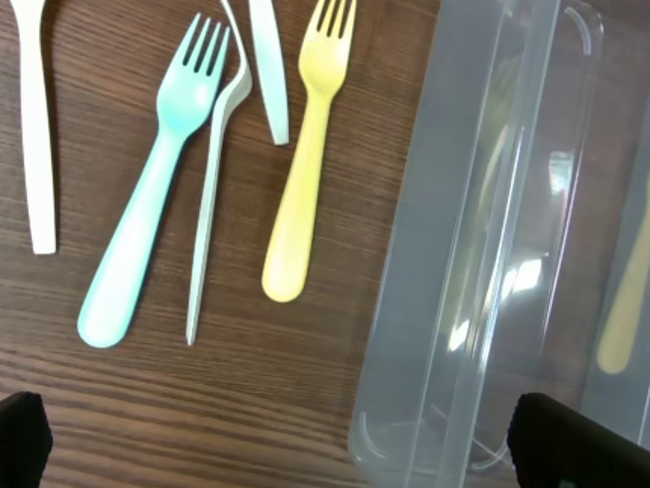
With sorted(objs, key=lambda o: o.x), would the white utensil handle at (35,126) appear before or after a detection at the image's centre column? Answer: before
Working left-to-right across the frame, which of the yellow fork at (324,55) and the teal fork at (189,83) gets handled last, the teal fork at (189,83) or the yellow fork at (324,55)? Answer: the yellow fork
Which side of the frame, left or right, would you cut away to lose the teal fork at (189,83) while keeping the white utensil handle at (35,126)? Answer: right
